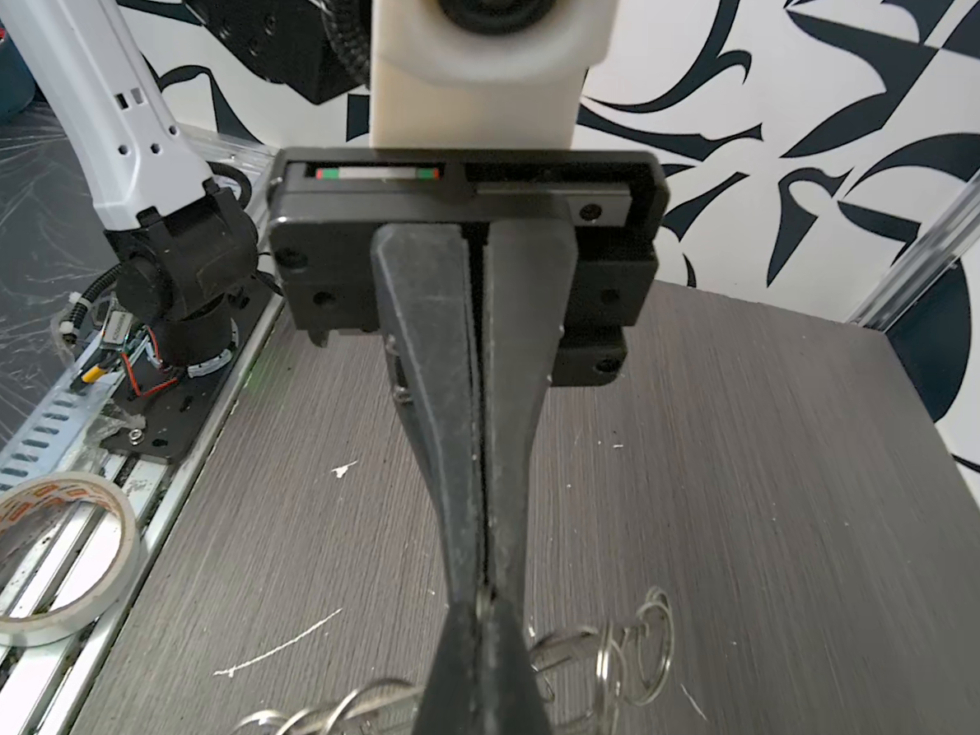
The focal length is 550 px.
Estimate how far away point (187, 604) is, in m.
0.354
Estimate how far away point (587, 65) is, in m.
0.096
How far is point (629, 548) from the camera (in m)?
0.440
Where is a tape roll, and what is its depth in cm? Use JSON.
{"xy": [63, 489], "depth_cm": 36.3}
